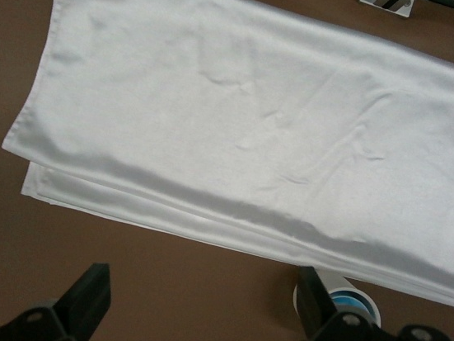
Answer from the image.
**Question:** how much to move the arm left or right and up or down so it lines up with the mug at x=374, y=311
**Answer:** About 19.8 cm to the right and 14.8 cm down.

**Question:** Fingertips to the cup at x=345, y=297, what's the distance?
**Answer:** About 31.2 cm straight-line.

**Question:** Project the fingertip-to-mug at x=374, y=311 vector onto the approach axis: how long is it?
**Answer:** Roughly 22.0 cm ahead of the tips.

